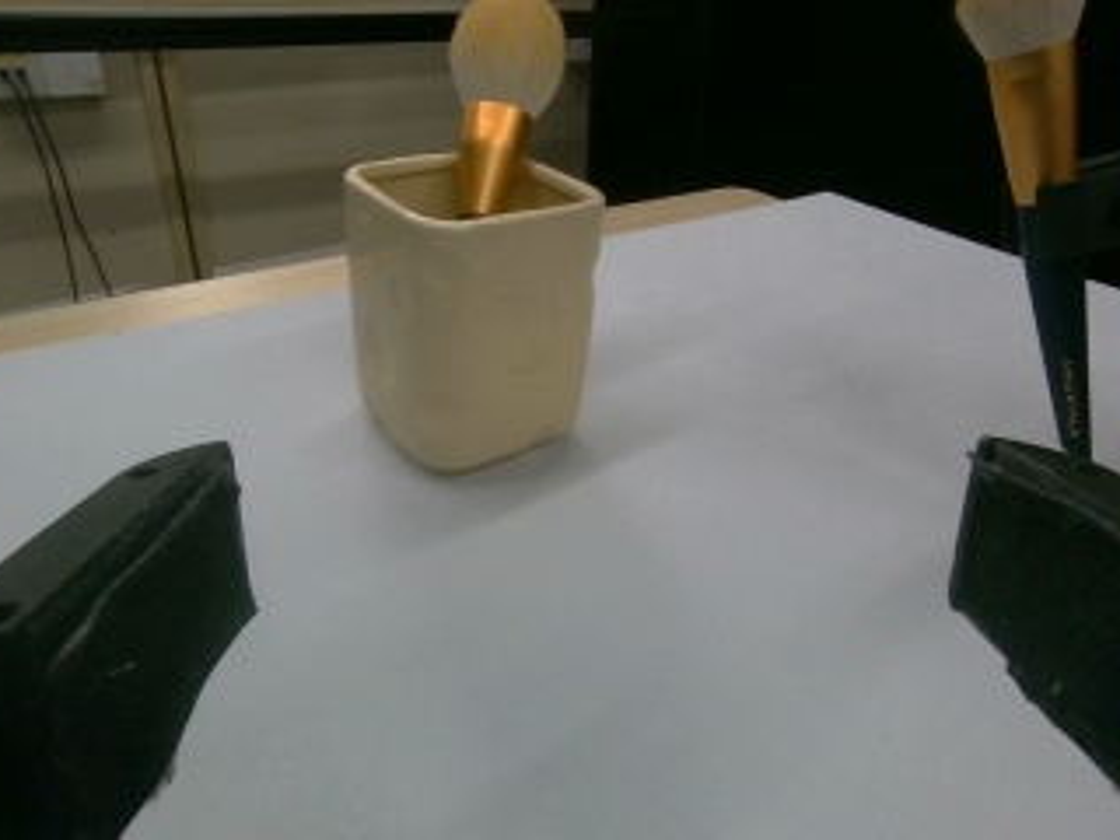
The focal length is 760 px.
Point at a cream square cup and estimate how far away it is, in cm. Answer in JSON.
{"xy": [474, 288], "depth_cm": 26.3}
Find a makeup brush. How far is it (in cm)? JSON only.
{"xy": [509, 43], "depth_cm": 29.6}
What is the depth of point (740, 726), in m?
0.222
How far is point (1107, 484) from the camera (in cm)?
7.6
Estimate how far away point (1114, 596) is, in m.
0.069
